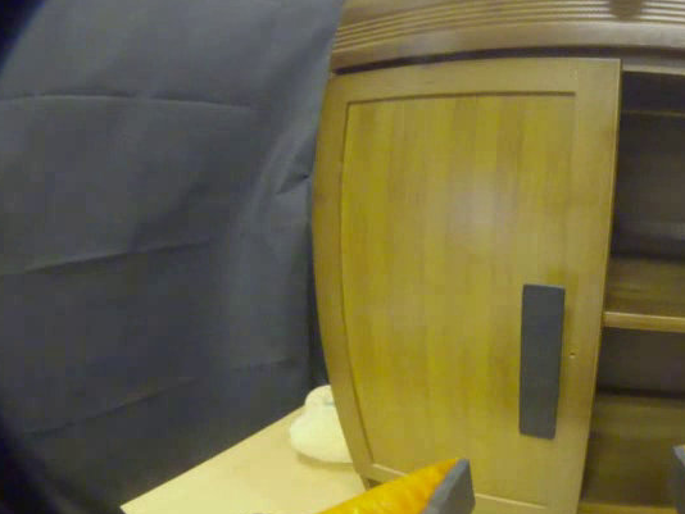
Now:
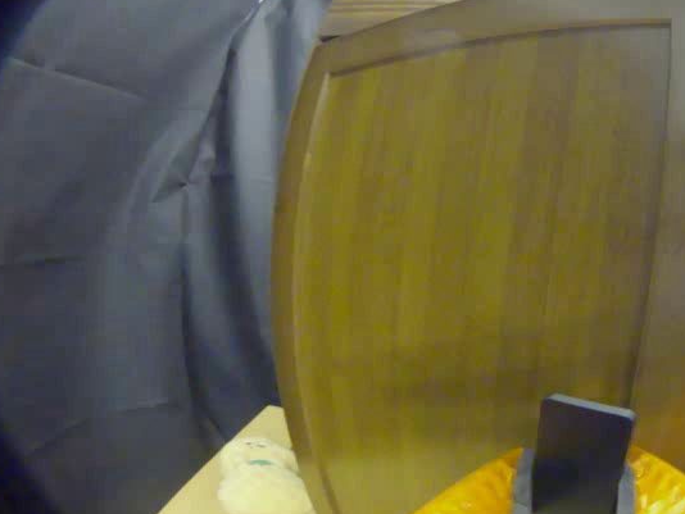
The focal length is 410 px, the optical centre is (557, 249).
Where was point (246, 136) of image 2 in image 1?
hidden
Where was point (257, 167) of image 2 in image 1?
hidden
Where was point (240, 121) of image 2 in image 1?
hidden
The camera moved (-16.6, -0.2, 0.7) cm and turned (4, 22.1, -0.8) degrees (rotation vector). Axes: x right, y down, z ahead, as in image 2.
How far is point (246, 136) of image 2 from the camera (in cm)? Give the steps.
Match in image 1: hidden, so can't triangulate
Depth ≈ 100.4 cm
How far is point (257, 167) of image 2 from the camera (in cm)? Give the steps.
Match in image 1: hidden, so can't triangulate
Depth ≈ 101.9 cm
